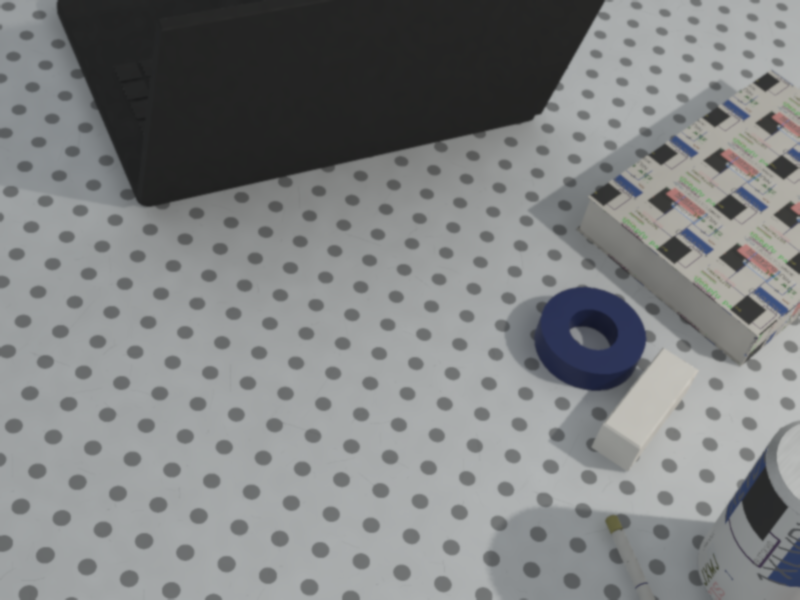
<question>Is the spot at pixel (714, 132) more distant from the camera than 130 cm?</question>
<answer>no</answer>
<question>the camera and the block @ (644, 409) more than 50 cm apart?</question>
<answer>yes</answer>
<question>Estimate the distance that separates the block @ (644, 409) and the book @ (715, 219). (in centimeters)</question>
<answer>16.9</answer>
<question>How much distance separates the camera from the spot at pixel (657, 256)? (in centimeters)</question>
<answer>90.3</answer>
